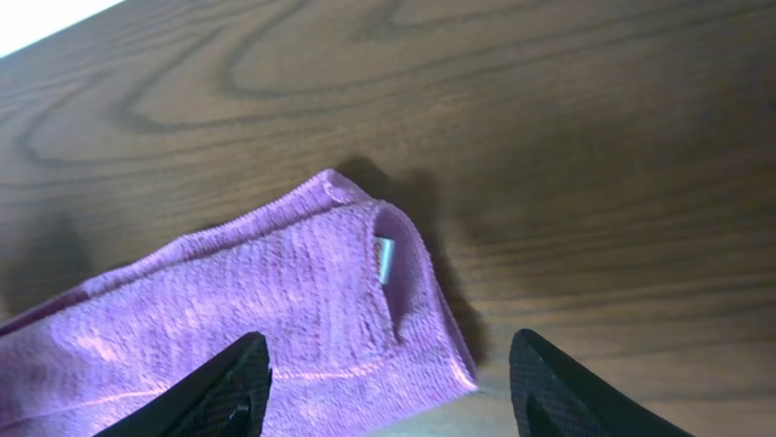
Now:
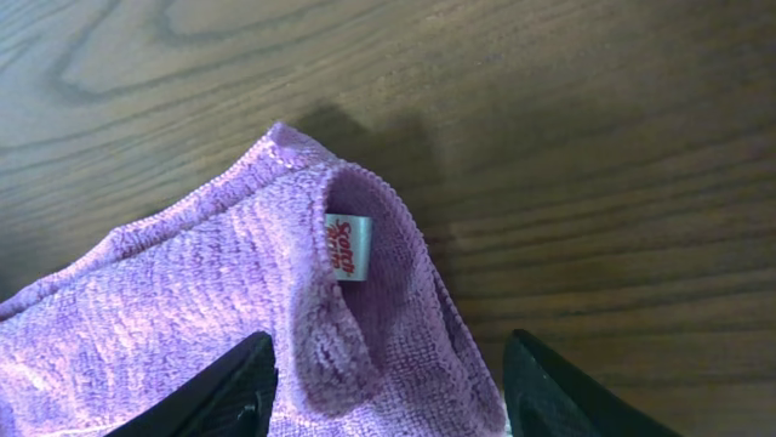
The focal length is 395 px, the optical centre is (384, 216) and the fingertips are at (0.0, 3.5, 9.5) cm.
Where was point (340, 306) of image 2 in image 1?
[380, 294]
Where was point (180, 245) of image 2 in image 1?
[248, 251]
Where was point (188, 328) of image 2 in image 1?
[247, 313]
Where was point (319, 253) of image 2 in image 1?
[369, 259]
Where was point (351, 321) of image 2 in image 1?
[385, 304]
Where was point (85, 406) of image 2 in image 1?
[151, 372]
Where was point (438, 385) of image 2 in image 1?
[436, 352]
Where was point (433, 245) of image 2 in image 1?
[435, 263]
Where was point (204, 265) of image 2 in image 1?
[268, 266]
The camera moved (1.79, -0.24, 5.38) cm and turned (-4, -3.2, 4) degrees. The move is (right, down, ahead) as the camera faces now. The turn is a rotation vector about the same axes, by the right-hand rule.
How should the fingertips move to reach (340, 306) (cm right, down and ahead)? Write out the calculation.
Match in image 1: (380, 294)
Lens distortion: small
Without the rotation = (380, 294) rotated by (4, 3.2, -4) degrees = (406, 265)
Disparity in x = 406 - 340 = 66 px
Pixels from centre = 406 - 384 = 22 px
Depth = (focal length · move right - pixels from centre · move ahead) / disparity = (395 · 1.79 - 22 · 5.38) / 66 = (707.05 - 118.36) / 66 = 588.69 / 66 = 8.9 cm
Right of the camera = (x - centre x) · depth / focal length = (340 - 384) · 8.9 / 395 = -1.0 cm
Down from the camera = (y - centre y) · depth / focal length = (306 - 216) · 8.9 / 395 = 2.0 cm
Offset = (right, down, depth) - fingertips = (-1.0, 2.0, 8.9) - (0.0, 3.5, 9.5) = (-1.0, -1.5, -0.6) cm
If I closed now, would that point be between the fingertips? maybe
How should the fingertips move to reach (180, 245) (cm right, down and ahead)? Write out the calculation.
Match in image 1: (248, 251)
Lens distortion: small
Without the rotation = (248, 251) rotated by (4, 3.2, -4) degrees = (275, 231)
Disparity in x = 275 - 180 = 95 px
Pixels from centre = 275 - 384 = -109 px
Depth = (focal length · move right - pixels from centre · move ahead) / disparity = (395 · 1.79 - (-109) · 5.38) / 95 = (707.05 - (-586.42)) / 95 = 1293.47 / 95 = 13.6 cm
Right of the camera = (x - centre x) · depth / focal length = (180 - 384) · 13.6 / 395 = -7.0 cm
Down from the camera = (y - centre y) · depth / focal length = (245 - 216) · 13.6 / 395 = 1.0 cm
Offset = (right, down, depth) - fingertips = (-7.0, 1.0, 13.6) - (0.0, 3.5, 9.5) = (-7.0, -2.5, 4.1) cm
If I closed now, would that point be between the fingertips? no
